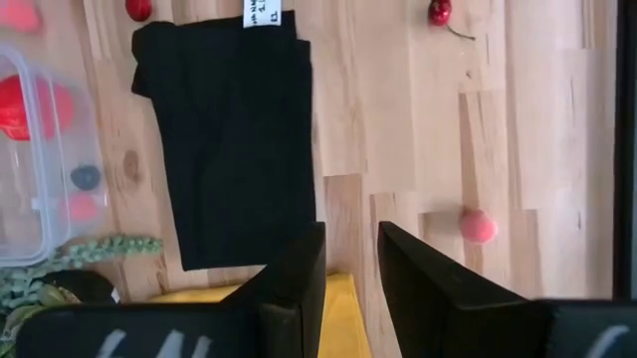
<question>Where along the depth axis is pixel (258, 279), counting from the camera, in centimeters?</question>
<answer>6.7</answer>
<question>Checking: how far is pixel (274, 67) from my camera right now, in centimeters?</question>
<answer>30.1</answer>
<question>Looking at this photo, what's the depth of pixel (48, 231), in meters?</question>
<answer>0.246</answer>
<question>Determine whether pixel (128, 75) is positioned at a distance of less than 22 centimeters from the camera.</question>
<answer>No</answer>
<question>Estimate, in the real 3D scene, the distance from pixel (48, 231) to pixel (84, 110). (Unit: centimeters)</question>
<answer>12.8</answer>
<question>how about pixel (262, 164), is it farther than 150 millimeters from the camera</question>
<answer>Yes</answer>
